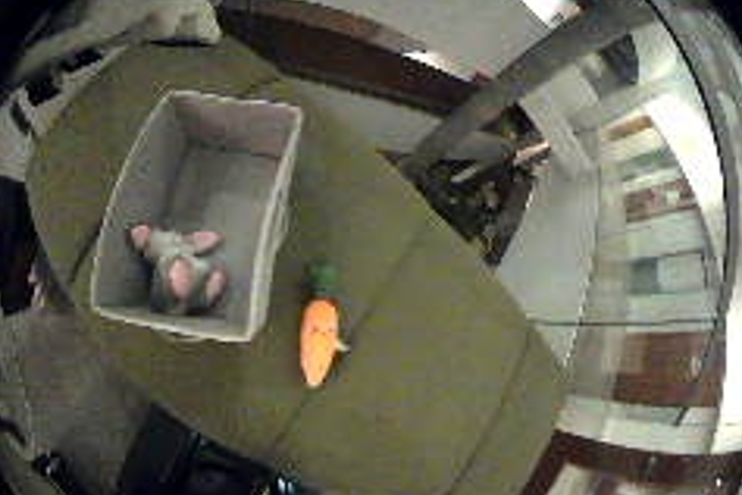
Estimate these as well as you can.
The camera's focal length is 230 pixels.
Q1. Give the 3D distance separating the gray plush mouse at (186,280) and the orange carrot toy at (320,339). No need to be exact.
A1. Looks like 0.23 m.

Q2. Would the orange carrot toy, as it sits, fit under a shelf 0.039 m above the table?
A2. no

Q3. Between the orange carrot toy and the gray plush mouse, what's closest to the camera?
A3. It looks like the gray plush mouse is nearer.

